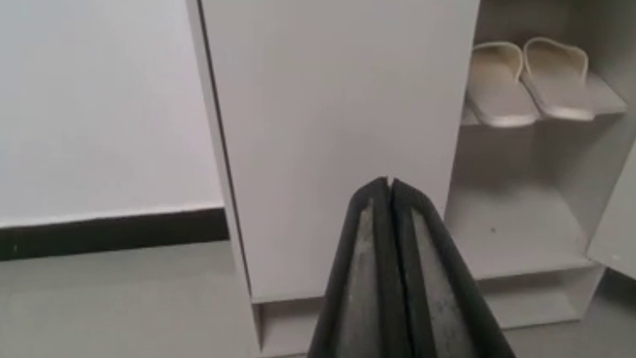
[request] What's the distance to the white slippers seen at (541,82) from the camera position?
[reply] 29.4 in from the camera.
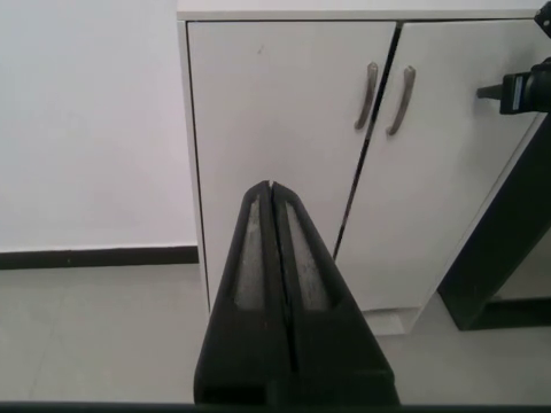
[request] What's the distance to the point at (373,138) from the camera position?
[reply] 23.6 in from the camera.
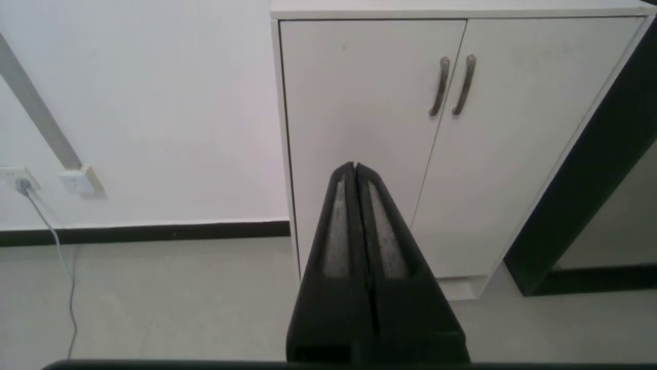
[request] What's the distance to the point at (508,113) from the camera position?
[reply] 22.9 in from the camera.
